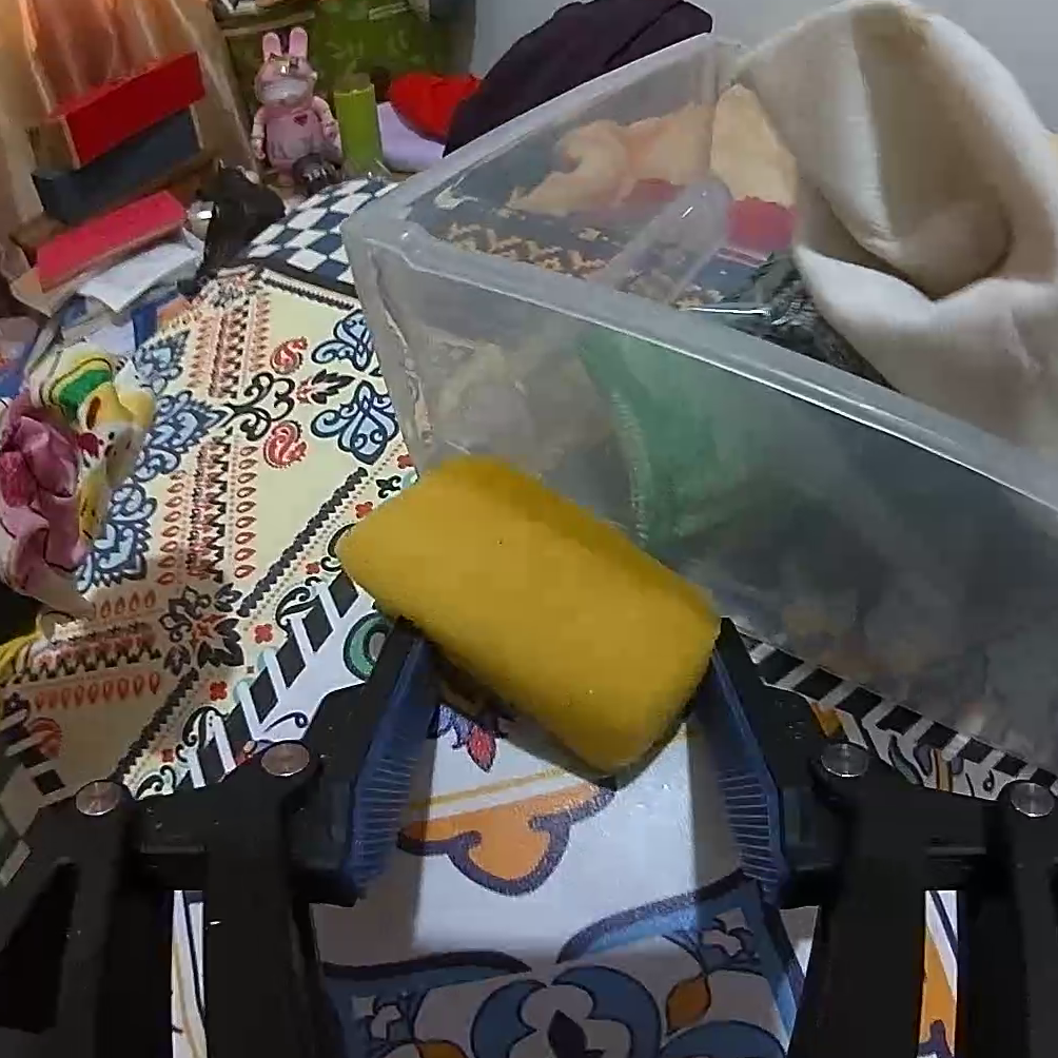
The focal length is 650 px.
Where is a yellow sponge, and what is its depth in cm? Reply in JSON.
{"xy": [524, 602], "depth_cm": 10.7}
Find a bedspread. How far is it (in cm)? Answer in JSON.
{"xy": [239, 411], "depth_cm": 18.3}
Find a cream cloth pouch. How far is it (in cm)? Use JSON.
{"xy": [925, 232], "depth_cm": 8.5}
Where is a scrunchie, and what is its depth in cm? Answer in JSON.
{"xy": [38, 464], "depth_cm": 7.4}
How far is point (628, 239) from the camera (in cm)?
17.0
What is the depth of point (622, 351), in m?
0.085
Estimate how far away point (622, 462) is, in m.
0.106
